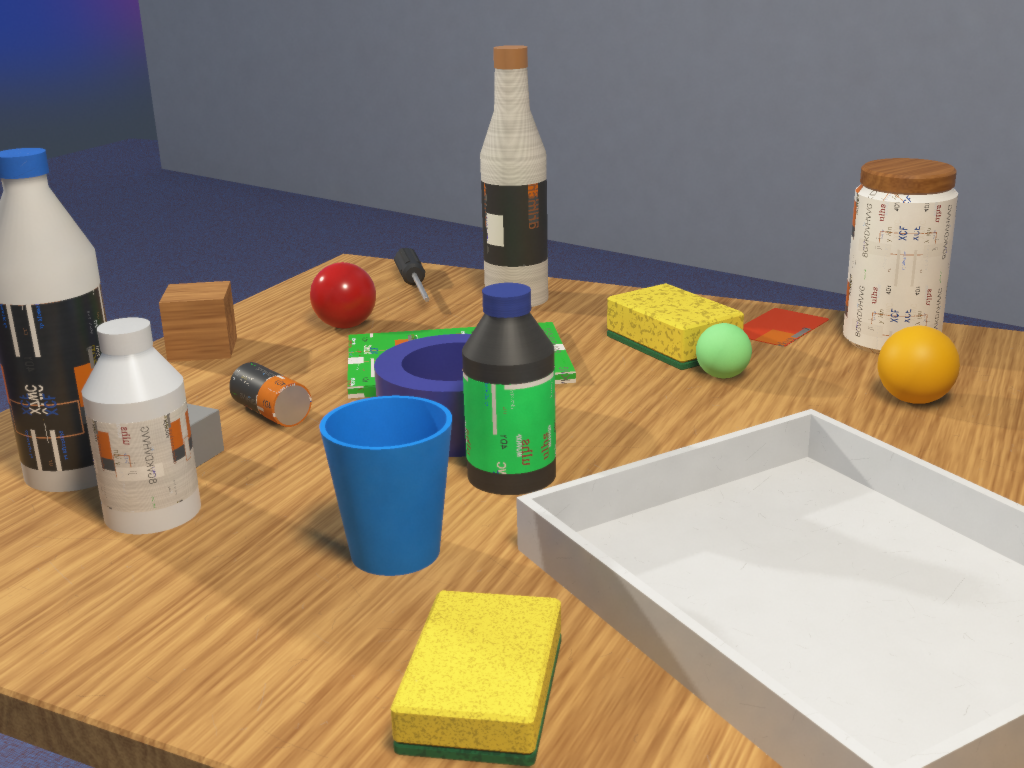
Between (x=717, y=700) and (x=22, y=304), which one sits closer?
(x=717, y=700)

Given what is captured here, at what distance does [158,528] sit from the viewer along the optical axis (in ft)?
2.325

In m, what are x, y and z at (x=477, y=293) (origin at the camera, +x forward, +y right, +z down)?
(1.134, -0.033, -0.087)

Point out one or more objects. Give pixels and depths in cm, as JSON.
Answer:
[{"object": "card", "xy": [781, 326], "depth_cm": 102.1}, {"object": "ball", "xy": [723, 350], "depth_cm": 89.0}]

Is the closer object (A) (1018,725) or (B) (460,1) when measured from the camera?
(A) (1018,725)

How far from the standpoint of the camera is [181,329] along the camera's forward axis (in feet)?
3.187

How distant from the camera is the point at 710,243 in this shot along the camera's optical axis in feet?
13.373

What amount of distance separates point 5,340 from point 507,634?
386mm

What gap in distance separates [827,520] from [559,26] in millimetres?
3756

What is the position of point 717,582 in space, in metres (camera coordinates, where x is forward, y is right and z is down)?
(0.635, 0.111, 0.107)

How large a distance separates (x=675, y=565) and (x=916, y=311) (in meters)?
0.393

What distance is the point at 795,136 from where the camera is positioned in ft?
12.313

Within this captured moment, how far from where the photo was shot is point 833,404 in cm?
86.2

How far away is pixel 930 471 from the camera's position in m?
0.686

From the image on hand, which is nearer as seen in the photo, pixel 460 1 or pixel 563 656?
pixel 563 656

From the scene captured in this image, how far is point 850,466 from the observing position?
743mm

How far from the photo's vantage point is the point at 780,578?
637mm

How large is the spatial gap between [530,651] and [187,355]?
1.772 ft
